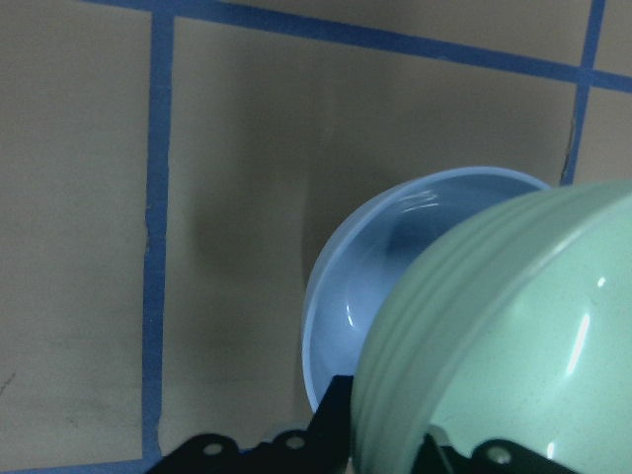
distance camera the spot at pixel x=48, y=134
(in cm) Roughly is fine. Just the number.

20

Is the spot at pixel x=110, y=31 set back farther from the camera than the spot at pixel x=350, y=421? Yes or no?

Yes

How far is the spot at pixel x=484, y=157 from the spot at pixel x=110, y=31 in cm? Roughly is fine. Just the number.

20

